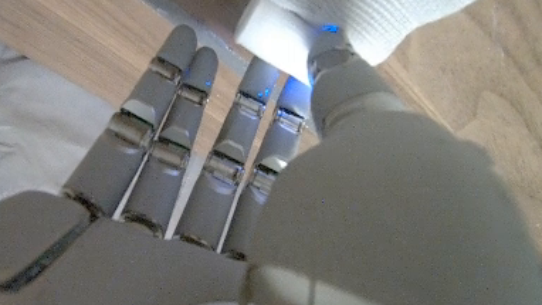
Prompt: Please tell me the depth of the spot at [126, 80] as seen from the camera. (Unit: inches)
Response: Estimated at 10.7 inches.

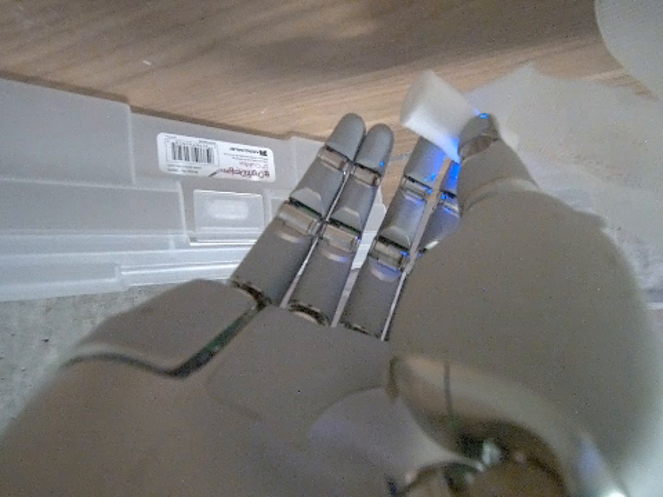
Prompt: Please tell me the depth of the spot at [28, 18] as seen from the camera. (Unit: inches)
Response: Estimated at 6.1 inches.

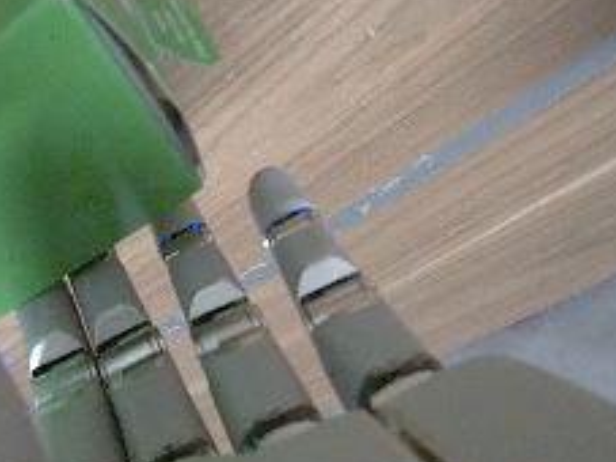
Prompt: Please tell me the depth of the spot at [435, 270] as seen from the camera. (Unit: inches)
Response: Estimated at 16.6 inches.

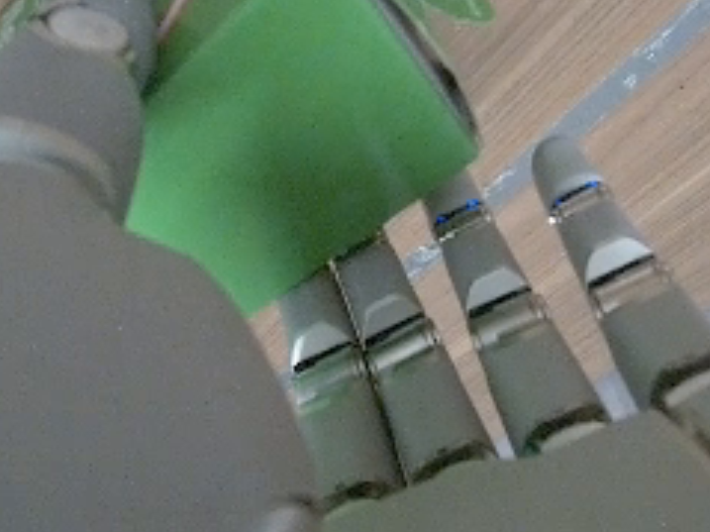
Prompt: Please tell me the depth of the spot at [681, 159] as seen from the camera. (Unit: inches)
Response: Estimated at 12.2 inches.

